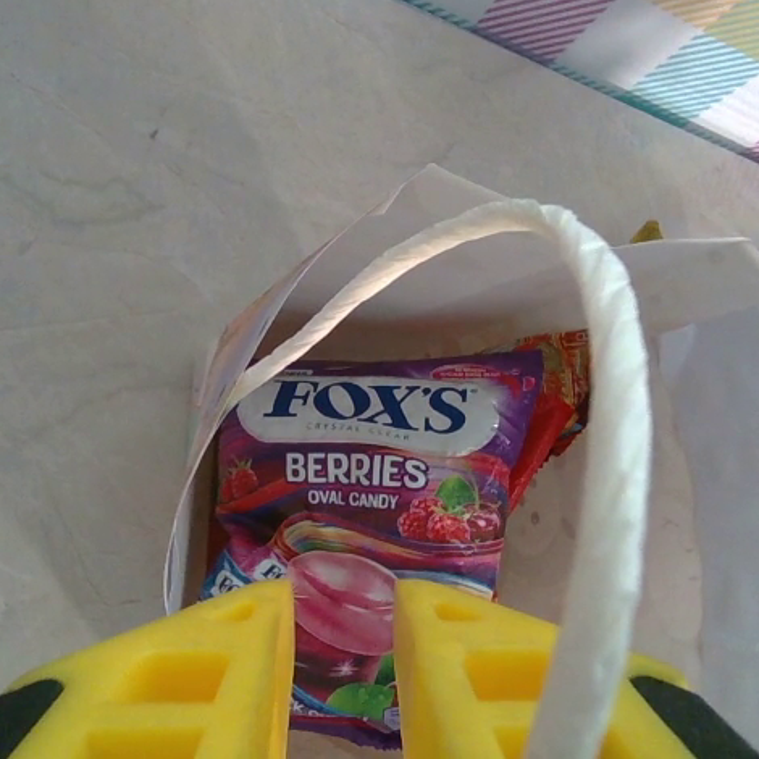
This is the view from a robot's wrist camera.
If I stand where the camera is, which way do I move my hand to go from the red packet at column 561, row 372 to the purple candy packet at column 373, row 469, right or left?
left
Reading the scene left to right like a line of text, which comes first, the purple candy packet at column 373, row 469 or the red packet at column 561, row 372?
the purple candy packet
